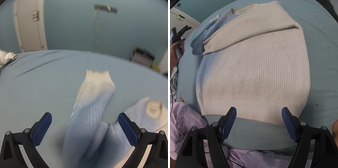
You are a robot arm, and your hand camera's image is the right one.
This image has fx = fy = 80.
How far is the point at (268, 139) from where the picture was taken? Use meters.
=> Estimated at 0.233 meters.
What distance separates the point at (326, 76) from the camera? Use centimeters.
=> About 18.4 centimeters.
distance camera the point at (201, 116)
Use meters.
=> About 0.350 meters.
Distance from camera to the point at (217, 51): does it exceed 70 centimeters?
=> Nope.
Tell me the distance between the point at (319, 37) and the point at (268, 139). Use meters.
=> I get 0.440 meters.
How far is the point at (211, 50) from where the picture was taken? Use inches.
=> 12.7 inches from the camera.
